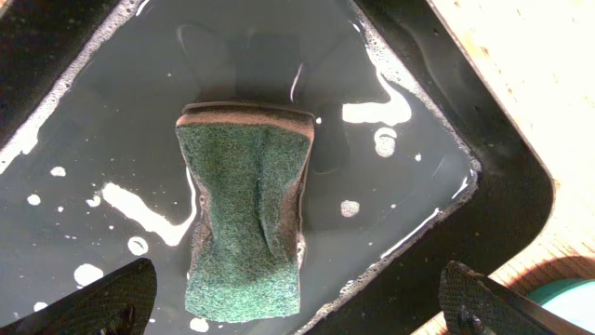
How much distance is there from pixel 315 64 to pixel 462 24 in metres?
0.069

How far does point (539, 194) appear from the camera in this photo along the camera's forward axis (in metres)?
0.121

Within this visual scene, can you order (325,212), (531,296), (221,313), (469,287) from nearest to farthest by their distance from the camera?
1. (469,287)
2. (221,313)
3. (325,212)
4. (531,296)

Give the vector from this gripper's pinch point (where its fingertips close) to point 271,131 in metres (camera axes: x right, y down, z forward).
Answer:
(-0.009, -0.047, 0.015)

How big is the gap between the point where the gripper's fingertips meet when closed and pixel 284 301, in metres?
0.043

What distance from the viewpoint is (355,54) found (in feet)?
0.417

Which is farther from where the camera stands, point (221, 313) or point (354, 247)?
point (354, 247)

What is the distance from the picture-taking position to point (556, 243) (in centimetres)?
18.1

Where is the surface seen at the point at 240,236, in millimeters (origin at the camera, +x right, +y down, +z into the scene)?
(-23, 27, 121)

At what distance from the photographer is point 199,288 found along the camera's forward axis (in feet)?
0.418

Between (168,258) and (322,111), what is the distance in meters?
0.107

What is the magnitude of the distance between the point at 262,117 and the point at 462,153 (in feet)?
0.329

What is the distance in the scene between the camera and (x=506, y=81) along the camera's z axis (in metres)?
0.144

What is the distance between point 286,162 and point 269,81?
0.124ft

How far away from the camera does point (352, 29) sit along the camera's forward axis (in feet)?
0.406

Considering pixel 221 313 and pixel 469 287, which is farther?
pixel 221 313

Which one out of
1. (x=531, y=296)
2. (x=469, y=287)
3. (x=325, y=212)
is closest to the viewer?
(x=469, y=287)

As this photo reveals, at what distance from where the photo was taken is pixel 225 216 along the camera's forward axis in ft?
0.387

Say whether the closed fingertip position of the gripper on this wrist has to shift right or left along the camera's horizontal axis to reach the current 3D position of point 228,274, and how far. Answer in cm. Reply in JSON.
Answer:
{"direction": "left", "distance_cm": 2.8}

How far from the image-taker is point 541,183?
0.118m

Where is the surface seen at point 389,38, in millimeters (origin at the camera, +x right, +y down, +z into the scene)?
(37, -54, 124)

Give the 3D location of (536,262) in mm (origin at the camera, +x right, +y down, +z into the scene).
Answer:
(148, 58, 185)

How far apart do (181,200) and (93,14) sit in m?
0.082

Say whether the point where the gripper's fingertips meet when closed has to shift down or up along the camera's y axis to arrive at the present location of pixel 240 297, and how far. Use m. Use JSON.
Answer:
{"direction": "down", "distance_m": 0.020}

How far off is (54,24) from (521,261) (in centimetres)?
25.6

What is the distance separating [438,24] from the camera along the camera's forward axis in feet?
0.304

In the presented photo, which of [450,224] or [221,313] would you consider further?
[450,224]
